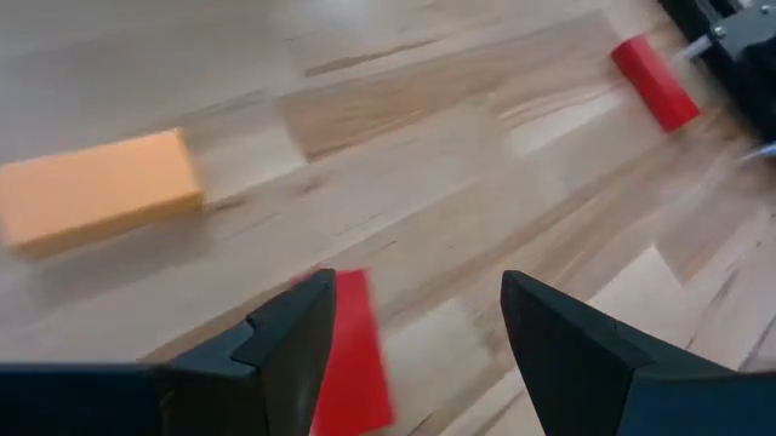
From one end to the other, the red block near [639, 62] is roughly 2.9 in.
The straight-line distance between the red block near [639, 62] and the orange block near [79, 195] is 13.6 in.
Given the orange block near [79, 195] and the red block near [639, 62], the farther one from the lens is the red block.
